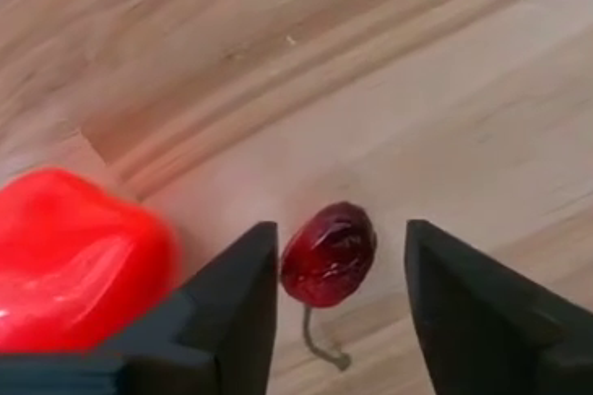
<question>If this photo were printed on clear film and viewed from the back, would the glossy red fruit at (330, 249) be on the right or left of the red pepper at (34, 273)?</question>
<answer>left</answer>
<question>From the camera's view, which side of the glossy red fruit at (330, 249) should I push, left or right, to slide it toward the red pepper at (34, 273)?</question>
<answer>right</answer>
